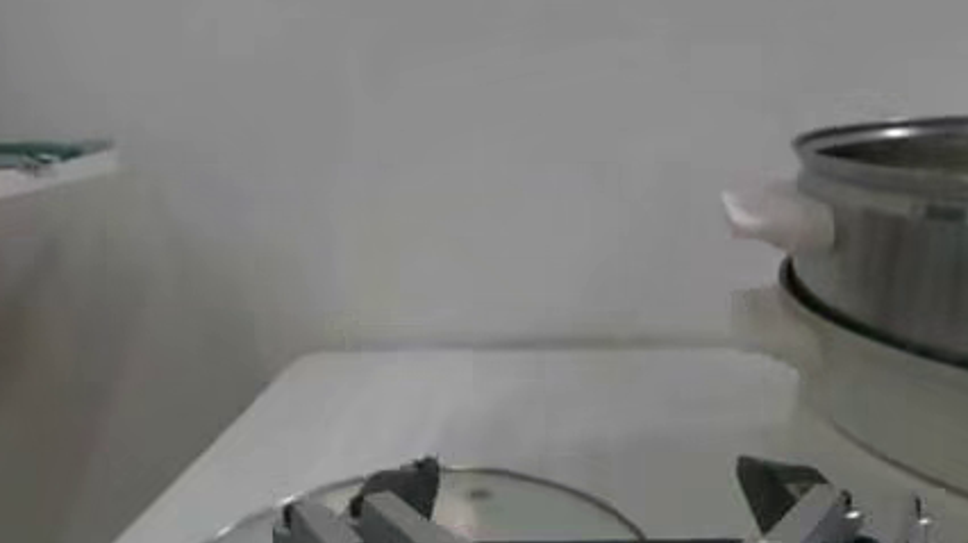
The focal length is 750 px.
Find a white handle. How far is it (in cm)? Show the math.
Pixel: (775, 216)
Endpoints: (728, 218), (830, 218)
Span in pixels = 830 - 728 = 102 px
Physical span ≈ 4.5 cm
Depth = focal length * physical span / span in pixels = 750 * 4.5 / 102 = 33.1 cm
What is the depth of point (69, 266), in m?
0.734
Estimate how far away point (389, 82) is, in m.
0.660
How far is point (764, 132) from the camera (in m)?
0.651
